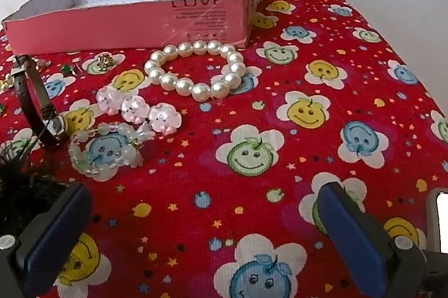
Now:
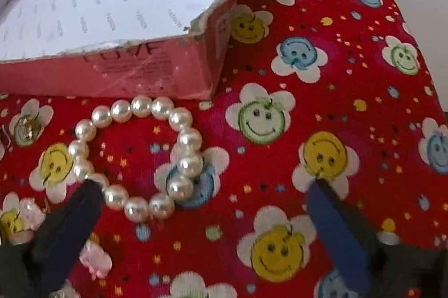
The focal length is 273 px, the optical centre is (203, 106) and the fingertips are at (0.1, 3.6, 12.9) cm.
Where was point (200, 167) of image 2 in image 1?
[244, 72]
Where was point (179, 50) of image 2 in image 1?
[231, 3]
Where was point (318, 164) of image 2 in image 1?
[319, 72]
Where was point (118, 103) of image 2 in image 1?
[183, 44]
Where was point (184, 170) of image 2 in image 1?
[234, 70]
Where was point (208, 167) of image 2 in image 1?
[248, 74]
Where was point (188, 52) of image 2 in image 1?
[236, 5]
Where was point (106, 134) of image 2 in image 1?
[173, 63]
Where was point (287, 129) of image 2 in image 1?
[296, 58]
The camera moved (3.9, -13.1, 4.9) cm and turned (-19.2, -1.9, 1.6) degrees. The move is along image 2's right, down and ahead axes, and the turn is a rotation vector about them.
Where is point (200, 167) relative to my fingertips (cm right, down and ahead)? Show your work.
Match in image 1: (244, 72)
Lens distortion: small
With the camera's turn undone = (244, 72) rotated by (19.2, 1.9, -1.6) degrees = (256, -31)
Parallax in y = -31 - 167 = -198 px
Pixels from centre = -31 - 106 = -137 px
Depth = (focal length × move down - pixels from centre × move ahead) / parallax = (273 × (-13.1) - (-137) × 4.9) / (-198) = (-3576.3 - (-671.3)) / (-198) = -2905 / (-198) = 14.7 cm
Right of the camera = (x - centre x) × depth / focal length = (200 - 203) × 14.7 / 273 = -0.2 cm
Down from the camera = (y - centre y) × depth / focal length = (167 - 106) × 14.7 / 273 = 3.3 cm
Offset = (right, down, depth) - fingertips = (-0.2, 3.3, 14.7) - (0.1, 3.6, 12.9) = (-0.3, -0.3, 1.8) cm
Would closing now pinch that exact spot? no
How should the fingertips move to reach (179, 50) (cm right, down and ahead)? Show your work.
Match in image 1: (231, 3)
Lens distortion: small
With the camera's turn undone = (231, 3) rotated by (19.2, 1.9, -1.6) degrees = (242, -124)
Parallax in y = -124 - 50 = -174 px
Pixels from centre = -124 - 106 = -230 px
Depth = (focal length × move down - pixels from centre × move ahead) / parallax = (273 × (-13.1) - (-230) × 4.9) / (-174) = (-3576.3 - (-1127)) / (-174) = -2449.3 / (-174) = 14.1 cm
Right of the camera = (x - centre x) × depth / focal length = (179 - 203) × 14.1 / 273 = -1.2 cm
Down from the camera = (y - centre y) × depth / focal length = (50 - 106) × 14.1 / 273 = -2.9 cm
Offset = (right, down, depth) - fingertips = (-1.2, -2.9, 14.1) - (0.1, 3.6, 12.9) = (-1.3, -6.5, 1.2) cm
Would closing now pinch that exact spot? no
